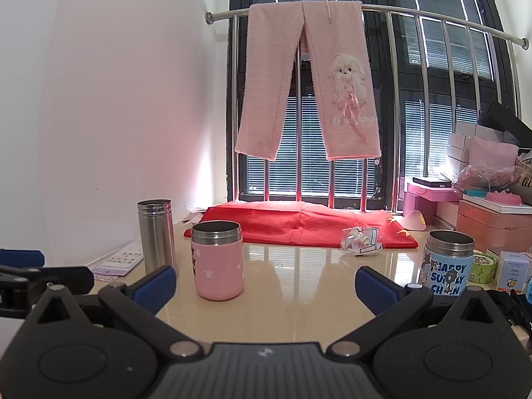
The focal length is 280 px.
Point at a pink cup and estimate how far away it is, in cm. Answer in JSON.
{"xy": [217, 242], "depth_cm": 39.2}
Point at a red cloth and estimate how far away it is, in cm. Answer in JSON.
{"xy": [299, 224], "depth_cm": 82.8}
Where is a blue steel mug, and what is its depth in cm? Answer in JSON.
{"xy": [447, 262], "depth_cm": 31.4}
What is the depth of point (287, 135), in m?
1.101
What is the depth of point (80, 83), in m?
0.460
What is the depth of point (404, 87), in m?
0.976
